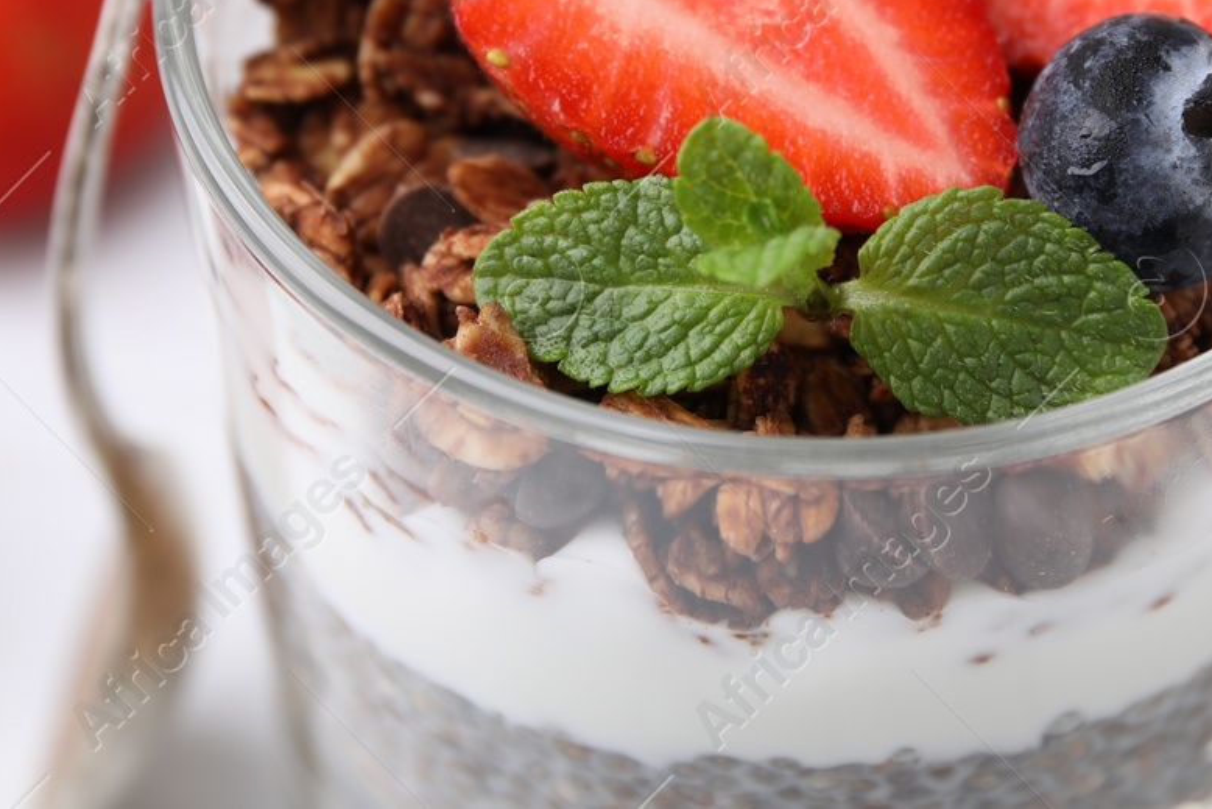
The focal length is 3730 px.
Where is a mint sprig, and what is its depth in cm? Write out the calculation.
Pixel: (767, 256)
Opposite edges: (482, 256), (1161, 321)
Apparent size = √((1161 − 482)² + (321 − 256)²) = 682 px
Actual size ≈ 4.0 cm
Distance from the camera = focal length × actual size / apparent size = 3730 × 4.0 / 682 = 21.9 cm
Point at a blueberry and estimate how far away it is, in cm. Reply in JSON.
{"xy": [1155, 147], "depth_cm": 22.1}
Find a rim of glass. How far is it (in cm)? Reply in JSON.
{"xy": [731, 443], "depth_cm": 20.6}
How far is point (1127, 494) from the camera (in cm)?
21.7
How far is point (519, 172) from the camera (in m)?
0.240
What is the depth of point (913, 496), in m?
0.211
